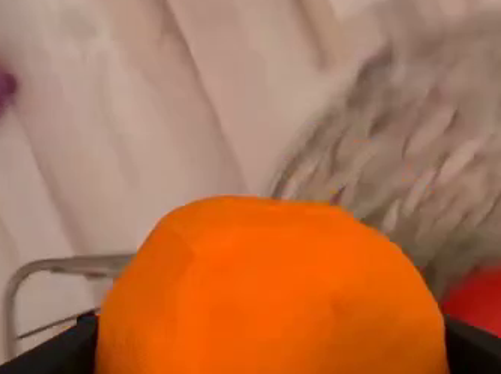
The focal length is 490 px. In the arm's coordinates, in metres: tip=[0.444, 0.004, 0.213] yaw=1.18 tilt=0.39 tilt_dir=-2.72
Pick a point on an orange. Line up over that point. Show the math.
Orange: at (270, 359)
Spot straight below the gripper: (278, 332)
Gap right in the picture ≈ 0.005 m
Gap up in the picture ≈ 0.005 m, after correcting for the viewing angle (in raw pixels, the point is below the landing spot)
Picture right, in the arm's axes = (cos(yaw), sin(yaw)) = (cos(1.18), sin(1.18)) = (0.381, 0.925)
Picture up, in the arm's axes = (-sin(yaw), cos(yaw)) = (-0.925, 0.381)
Move = gap right × picture right + gap up × picture up = 0.005 × (0.381, 0.925) + 0.005 × (-0.925, 0.381) = (-0.003, 0.007) m
New position = tip + move = (0.444, 0.004) + (-0.003, 0.007) = (0.441, 0.011) m
Length of the move = √((-0.003)² + 0.007²) = 0.008 m
Already lined up (within 0.02 m)? 0.008 < 0.02, so yes
